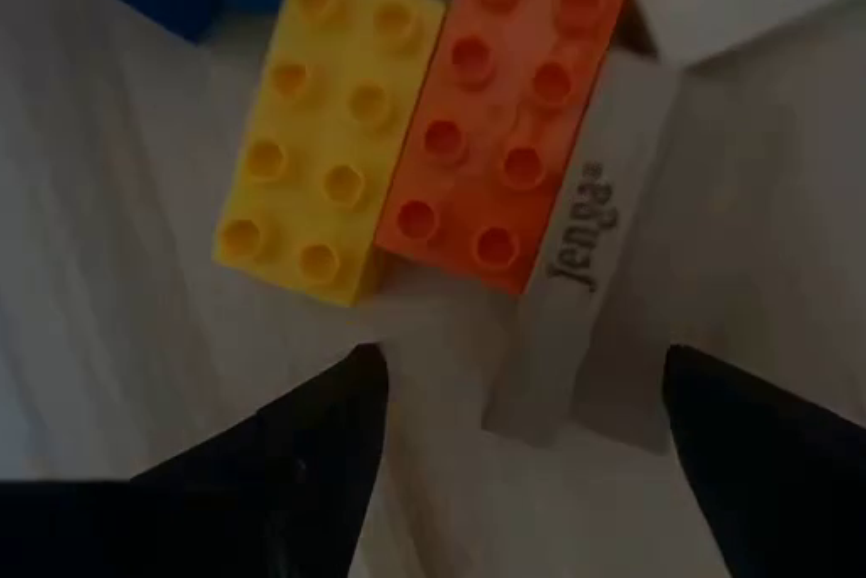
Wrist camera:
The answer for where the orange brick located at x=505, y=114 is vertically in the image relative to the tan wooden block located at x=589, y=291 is up.
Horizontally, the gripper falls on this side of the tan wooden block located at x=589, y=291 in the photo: left
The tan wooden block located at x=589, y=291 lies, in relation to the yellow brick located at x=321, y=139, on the right side of it in the image.
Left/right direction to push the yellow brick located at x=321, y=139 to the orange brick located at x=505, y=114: right.
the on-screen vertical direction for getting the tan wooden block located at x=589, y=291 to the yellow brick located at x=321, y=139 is up
